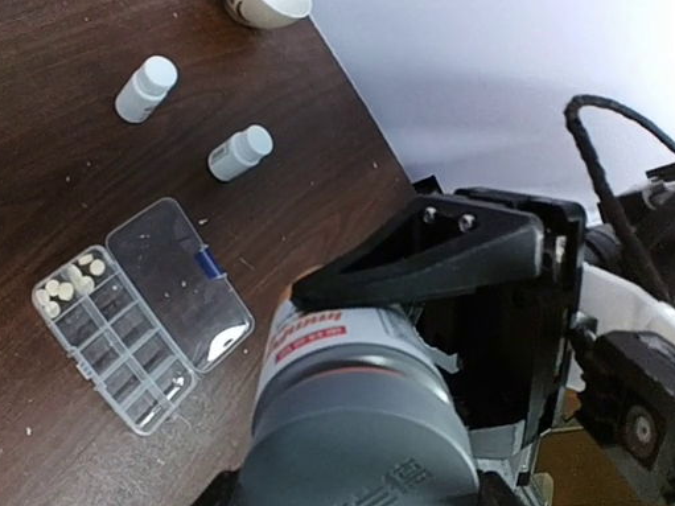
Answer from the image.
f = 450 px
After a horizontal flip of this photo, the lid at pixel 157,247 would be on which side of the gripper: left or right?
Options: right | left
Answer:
right
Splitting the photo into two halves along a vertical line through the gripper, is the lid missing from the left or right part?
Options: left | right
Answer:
right
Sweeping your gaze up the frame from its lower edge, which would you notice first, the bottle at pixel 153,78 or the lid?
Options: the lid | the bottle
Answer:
the lid
